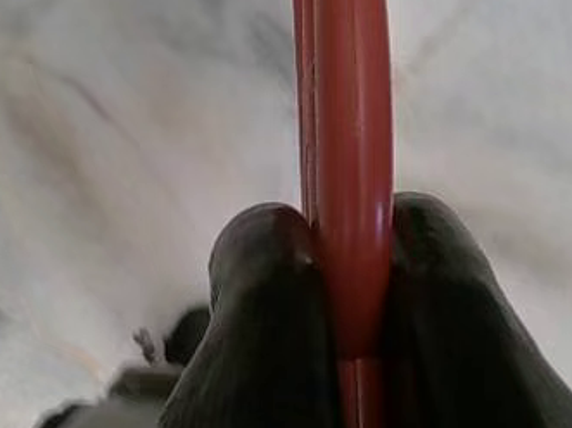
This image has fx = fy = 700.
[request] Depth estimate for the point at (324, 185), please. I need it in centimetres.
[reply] Somewhere near 7.5 centimetres.
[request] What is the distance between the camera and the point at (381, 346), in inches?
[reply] Its depth is about 2.9 inches.
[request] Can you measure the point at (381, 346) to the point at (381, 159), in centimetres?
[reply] Around 2.0 centimetres.
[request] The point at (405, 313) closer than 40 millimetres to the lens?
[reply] nope
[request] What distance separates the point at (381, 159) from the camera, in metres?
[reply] It's 0.074 metres away.
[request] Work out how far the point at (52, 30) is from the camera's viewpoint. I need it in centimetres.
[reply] About 60.7 centimetres from the camera.
